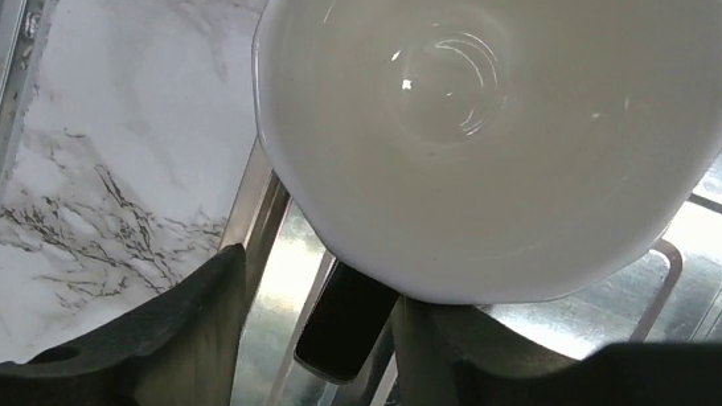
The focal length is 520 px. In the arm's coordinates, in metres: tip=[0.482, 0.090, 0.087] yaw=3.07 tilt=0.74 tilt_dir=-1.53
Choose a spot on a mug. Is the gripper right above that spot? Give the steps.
Mug: pixel (501, 53)
Where the gripper would land: (339, 215)
Error right in the image ≈ 0.049 m
Error up in the image ≈ 0.057 m
Image right, in the arm's axes = (cos(yaw), sin(yaw)) = (cos(3.07), sin(3.07)) = (-0.997, 0.072)
Image up, in the arm's axes = (-sin(yaw), cos(yaw)) = (-0.072, -0.997)
Move = error right · image right + error up · image up = 0.049 · (-0.997, 0.072) + 0.057 · (-0.072, -0.997) = (-0.053, -0.053) m
New position = tip + move = (0.482, 0.090) + (-0.053, -0.053) = (0.429, 0.037) m
Length of the move = √((-0.053)² + (-0.053)²) = 0.075 m
Lined up (within 0.02 m)? 0.075 ≥ 0.02, so no
